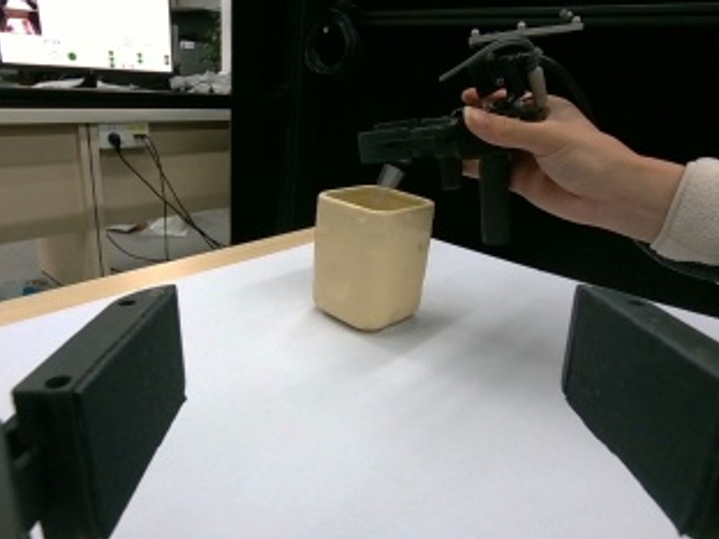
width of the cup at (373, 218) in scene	9.7cm
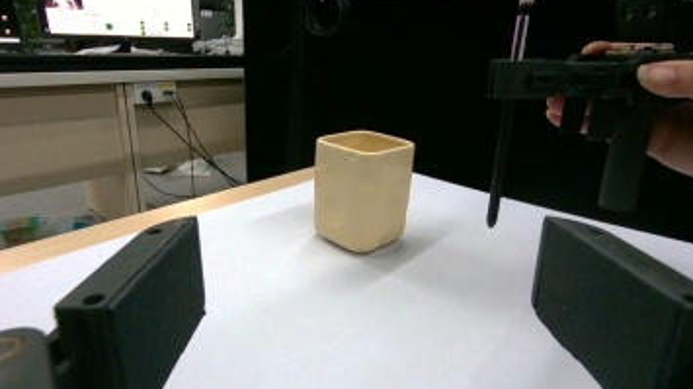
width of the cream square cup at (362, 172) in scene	9.8cm
